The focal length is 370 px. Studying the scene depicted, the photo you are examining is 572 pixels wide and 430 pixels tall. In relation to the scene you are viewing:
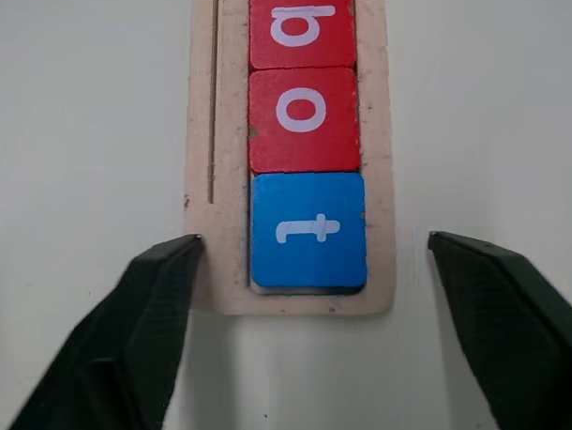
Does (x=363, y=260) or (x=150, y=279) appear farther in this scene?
(x=363, y=260)

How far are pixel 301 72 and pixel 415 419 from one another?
10.5cm

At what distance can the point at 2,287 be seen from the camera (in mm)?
122

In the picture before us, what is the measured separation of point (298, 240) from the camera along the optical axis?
97mm

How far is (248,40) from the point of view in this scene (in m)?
0.112

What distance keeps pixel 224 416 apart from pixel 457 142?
0.368 ft

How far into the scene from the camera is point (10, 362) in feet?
0.394

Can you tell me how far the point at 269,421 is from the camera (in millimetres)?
108

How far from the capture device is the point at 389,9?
0.124 m

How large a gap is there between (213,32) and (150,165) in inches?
1.86

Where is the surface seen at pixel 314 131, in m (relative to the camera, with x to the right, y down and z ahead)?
(0.008, -0.023, 0.105)

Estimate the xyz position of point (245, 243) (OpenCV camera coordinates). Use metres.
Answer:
(-0.012, 0.008, 0.107)

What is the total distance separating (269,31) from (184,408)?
115mm

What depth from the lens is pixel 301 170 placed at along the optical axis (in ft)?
0.332

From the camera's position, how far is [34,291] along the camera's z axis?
122 millimetres

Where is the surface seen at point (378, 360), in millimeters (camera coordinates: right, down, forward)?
(27, 42, 108)

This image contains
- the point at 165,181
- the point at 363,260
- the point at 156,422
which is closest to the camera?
the point at 156,422

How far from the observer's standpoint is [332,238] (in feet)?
0.317

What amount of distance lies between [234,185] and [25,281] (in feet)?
0.263

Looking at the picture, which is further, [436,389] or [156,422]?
[436,389]

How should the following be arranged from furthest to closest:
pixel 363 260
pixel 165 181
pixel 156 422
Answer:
pixel 165 181 > pixel 363 260 > pixel 156 422

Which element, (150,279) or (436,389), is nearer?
(150,279)

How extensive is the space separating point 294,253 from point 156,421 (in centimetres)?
4.8
